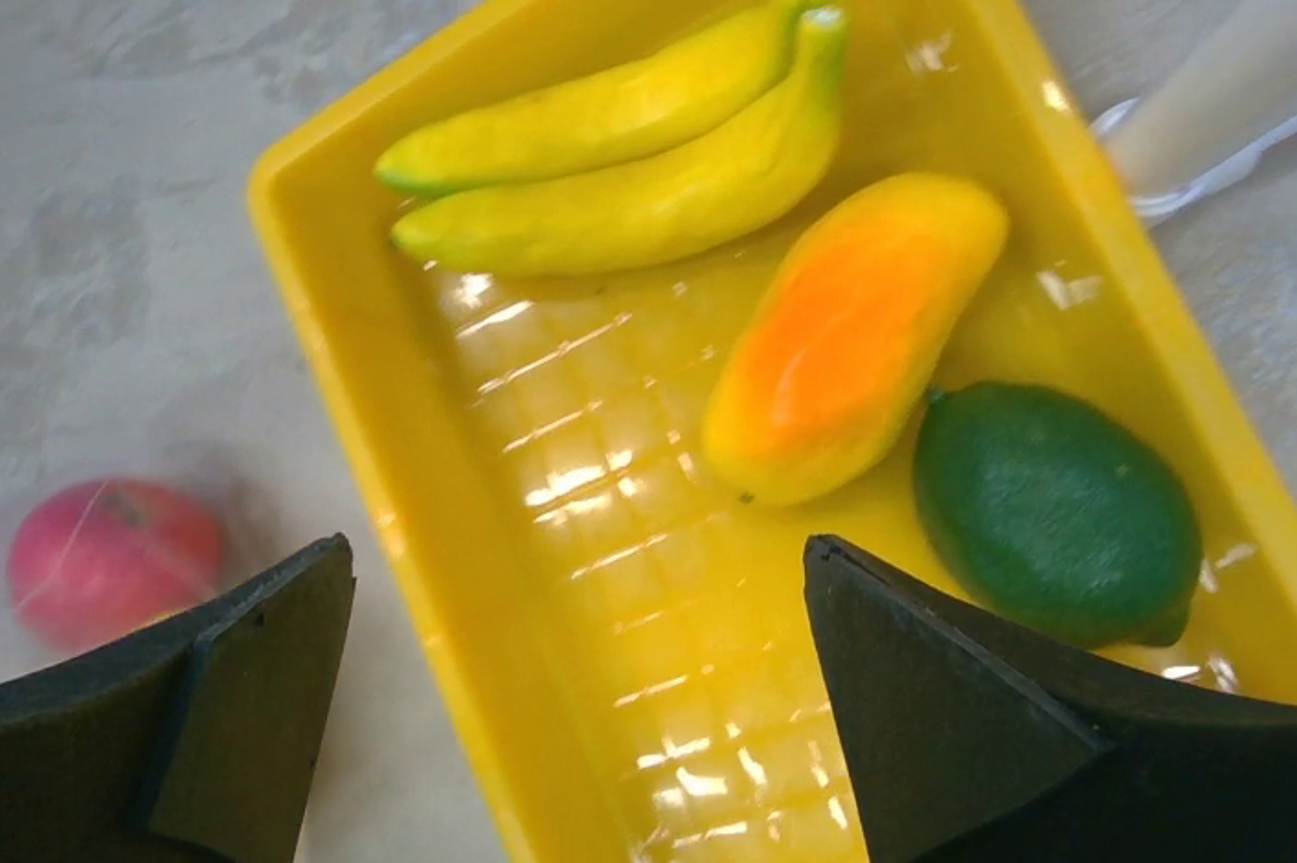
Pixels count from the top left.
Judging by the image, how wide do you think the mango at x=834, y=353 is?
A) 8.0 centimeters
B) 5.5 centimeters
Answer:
B
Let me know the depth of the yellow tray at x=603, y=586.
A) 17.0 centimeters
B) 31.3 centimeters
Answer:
B
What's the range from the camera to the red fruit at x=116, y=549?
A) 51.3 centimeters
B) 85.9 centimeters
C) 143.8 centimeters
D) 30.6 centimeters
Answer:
D
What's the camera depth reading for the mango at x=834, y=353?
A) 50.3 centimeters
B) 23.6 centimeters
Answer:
B
